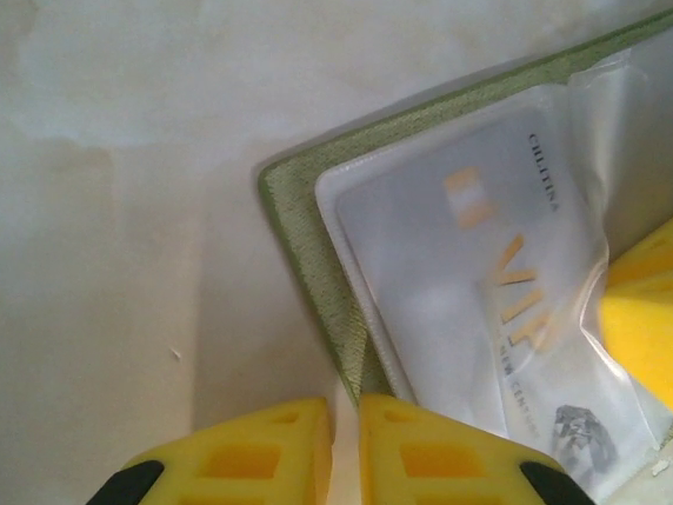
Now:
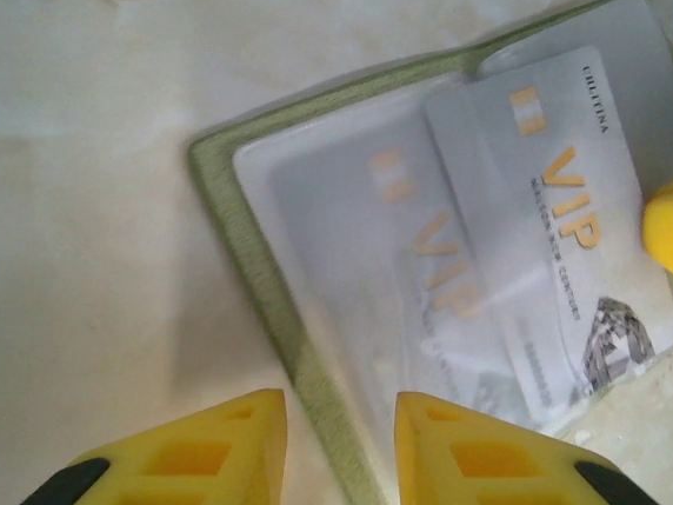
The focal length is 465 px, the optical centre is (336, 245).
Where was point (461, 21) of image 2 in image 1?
[566, 15]
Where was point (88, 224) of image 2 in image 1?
[170, 243]
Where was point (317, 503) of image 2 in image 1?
out of view
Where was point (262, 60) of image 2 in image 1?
[355, 59]
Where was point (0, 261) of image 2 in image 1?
[80, 284]
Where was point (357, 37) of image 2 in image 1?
[455, 32]
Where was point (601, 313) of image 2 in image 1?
moved
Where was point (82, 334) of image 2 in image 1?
[164, 361]
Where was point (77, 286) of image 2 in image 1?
[158, 310]
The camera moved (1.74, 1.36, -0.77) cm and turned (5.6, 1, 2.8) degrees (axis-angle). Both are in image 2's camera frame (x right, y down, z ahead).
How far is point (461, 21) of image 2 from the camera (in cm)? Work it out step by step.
Match in image 1: (566, 15)
Lens distortion: small
Corrected for the turn = (566, 15) rotated by (-5.6, -1, -2.8) degrees = (537, 61)
Parallax in x = 537 - 461 = 76 px
Pixels from centre = 537 - 336 = 201 px
Depth = (focal length * move right - pixels from centre * move ahead) / parallax = (465 * 1.74 - 201 * (-0.77)) / 76 = (809.1 - (-154.77)) / 76 = 963.87 / 76 = 12.7 cm
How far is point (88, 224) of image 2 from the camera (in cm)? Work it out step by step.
Match in image 1: (170, 243)
Lens distortion: small
Corrected for the turn = (170, 243) rotated by (-5.6, -1, -2.8) degrees = (161, 297)
Parallax in x = 161 - 88 = 73 px
Pixels from centre = 161 - 336 = -175 px
Depth = (focal length * move right - pixels from centre * move ahead) / parallax = (465 * 1.74 - (-175) * (-0.77)) / 73 = (809.1 - 134.75) / 73 = 674.35 / 73 = 9.2 cm
